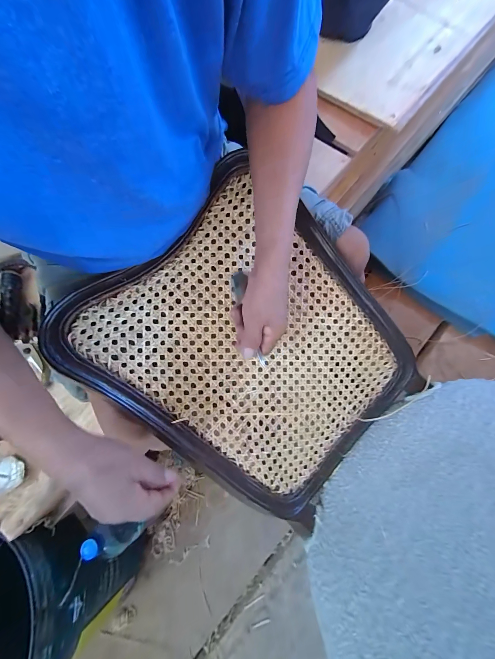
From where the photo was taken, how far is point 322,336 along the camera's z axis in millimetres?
400

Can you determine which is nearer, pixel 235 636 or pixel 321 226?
pixel 321 226

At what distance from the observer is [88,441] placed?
23.9 cm

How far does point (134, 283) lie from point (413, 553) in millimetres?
476

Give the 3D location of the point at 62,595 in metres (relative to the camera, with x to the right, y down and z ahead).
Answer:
(-0.299, 0.429, 0.393)

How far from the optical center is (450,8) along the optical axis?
23.33 inches

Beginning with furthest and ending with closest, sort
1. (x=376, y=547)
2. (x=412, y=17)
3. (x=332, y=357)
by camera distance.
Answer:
(x=412, y=17)
(x=332, y=357)
(x=376, y=547)

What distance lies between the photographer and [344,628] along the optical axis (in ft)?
0.92

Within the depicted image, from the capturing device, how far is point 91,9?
13.8cm

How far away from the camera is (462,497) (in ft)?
0.91

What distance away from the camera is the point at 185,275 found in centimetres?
36.2

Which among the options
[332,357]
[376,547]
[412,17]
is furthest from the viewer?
[412,17]

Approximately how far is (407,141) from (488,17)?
26.5 cm

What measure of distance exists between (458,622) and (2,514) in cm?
61.4

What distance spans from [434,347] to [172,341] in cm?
76.8

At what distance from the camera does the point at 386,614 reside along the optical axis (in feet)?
0.84

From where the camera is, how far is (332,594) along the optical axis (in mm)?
308

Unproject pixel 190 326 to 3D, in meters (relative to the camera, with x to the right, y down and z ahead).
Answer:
(-0.085, -0.005, 0.360)

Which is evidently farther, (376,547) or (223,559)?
(223,559)

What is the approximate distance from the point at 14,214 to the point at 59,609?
1.898ft

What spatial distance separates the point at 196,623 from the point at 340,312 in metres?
0.82

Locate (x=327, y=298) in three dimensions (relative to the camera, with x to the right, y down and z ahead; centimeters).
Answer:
(12.8, -4.9, 39.0)

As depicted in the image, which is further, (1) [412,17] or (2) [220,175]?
(1) [412,17]
